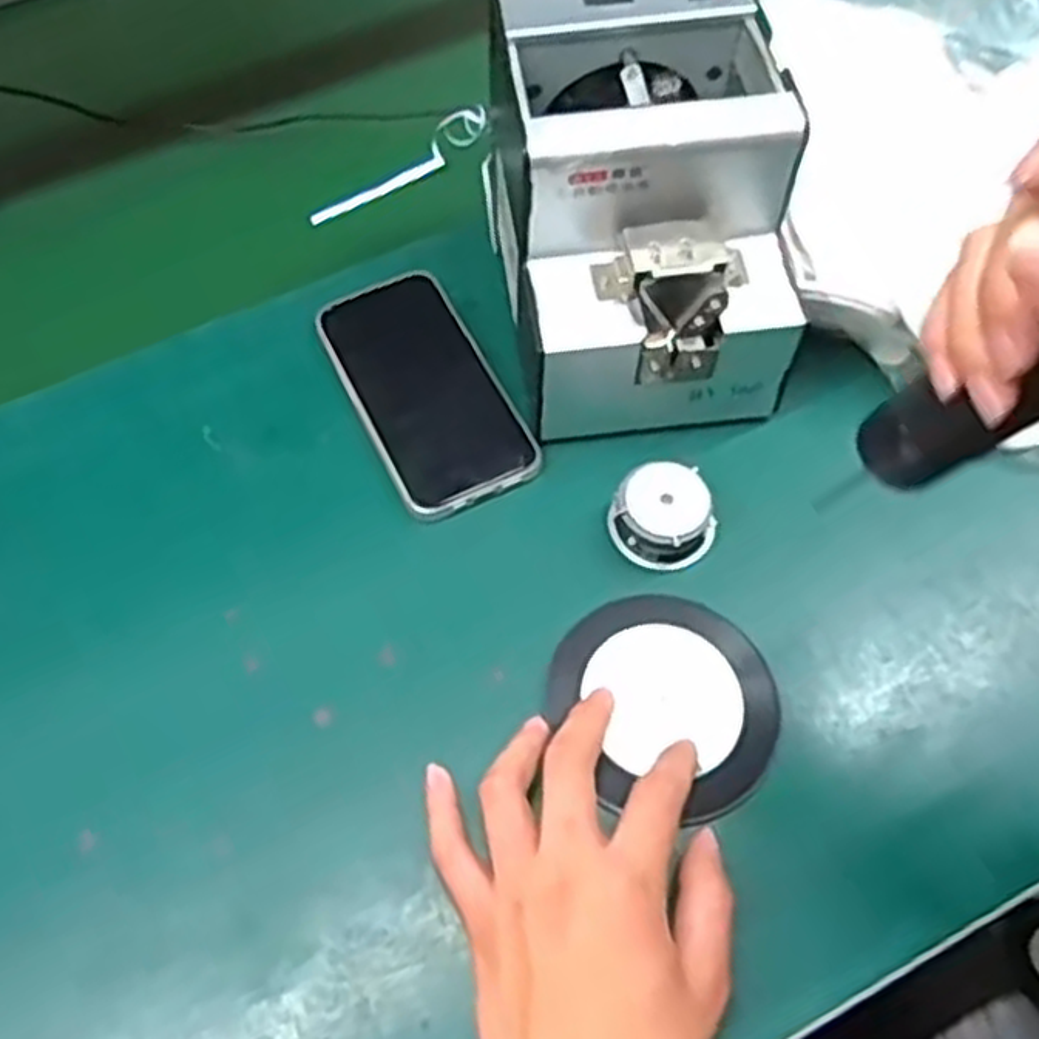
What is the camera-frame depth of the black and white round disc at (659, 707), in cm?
45.1
